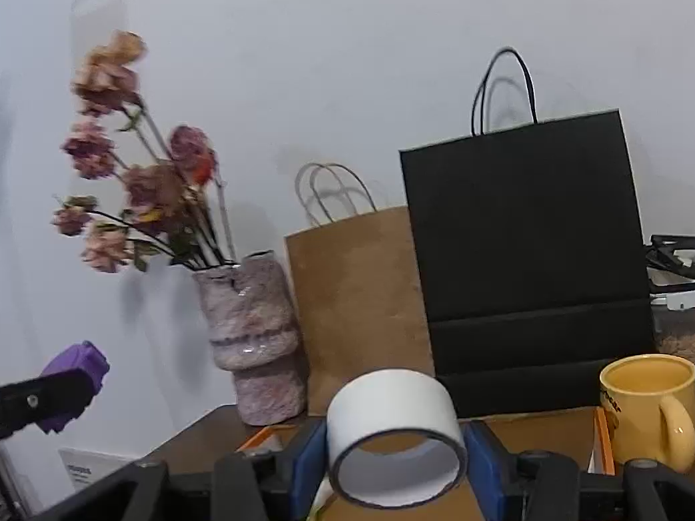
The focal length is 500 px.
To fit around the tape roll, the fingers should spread 3.6 cm.
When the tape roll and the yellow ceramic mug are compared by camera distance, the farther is the yellow ceramic mug.
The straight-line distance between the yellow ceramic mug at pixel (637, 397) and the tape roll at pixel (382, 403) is 33.0 cm.
